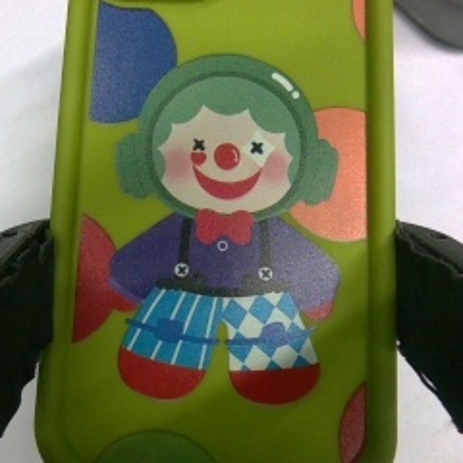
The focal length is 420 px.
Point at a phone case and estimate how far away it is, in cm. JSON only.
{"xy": [218, 361], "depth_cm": 8.0}
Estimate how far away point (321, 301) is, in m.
0.081
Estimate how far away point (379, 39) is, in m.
0.087
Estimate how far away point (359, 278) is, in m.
0.082
